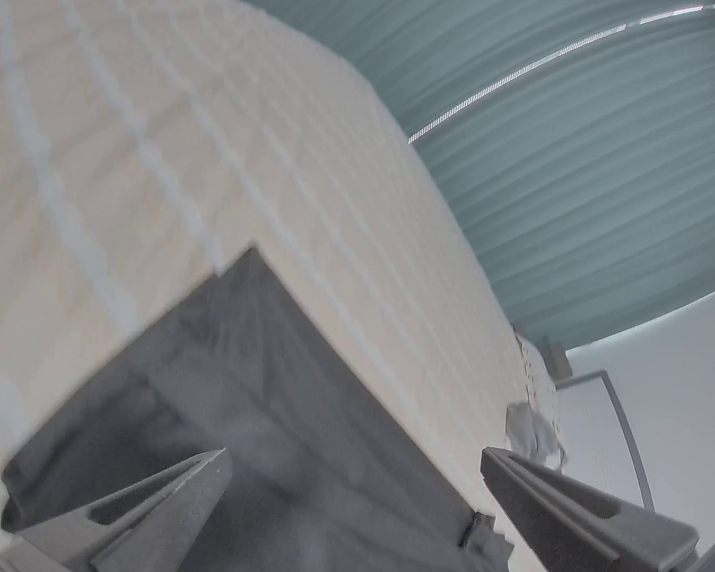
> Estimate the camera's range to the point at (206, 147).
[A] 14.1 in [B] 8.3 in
[B] 8.3 in
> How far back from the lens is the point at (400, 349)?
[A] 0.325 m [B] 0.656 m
[A] 0.325 m
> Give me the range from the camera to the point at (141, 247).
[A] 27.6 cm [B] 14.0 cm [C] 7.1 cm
[B] 14.0 cm
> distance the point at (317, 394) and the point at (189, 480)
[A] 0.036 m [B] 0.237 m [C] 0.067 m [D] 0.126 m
[D] 0.126 m
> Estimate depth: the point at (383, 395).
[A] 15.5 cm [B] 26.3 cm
[B] 26.3 cm
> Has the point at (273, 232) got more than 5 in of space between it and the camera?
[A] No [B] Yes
[B] Yes
